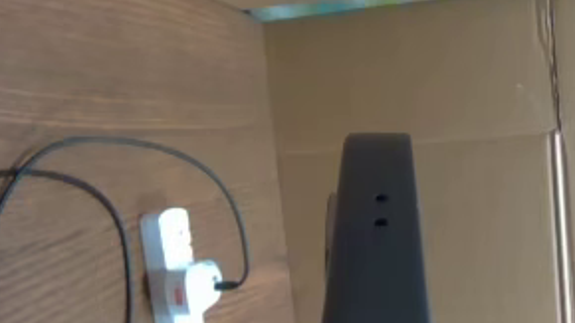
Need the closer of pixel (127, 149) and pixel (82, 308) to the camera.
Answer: pixel (82, 308)
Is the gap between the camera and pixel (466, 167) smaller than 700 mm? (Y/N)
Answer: N
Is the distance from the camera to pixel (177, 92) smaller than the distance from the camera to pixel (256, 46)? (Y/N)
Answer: Y
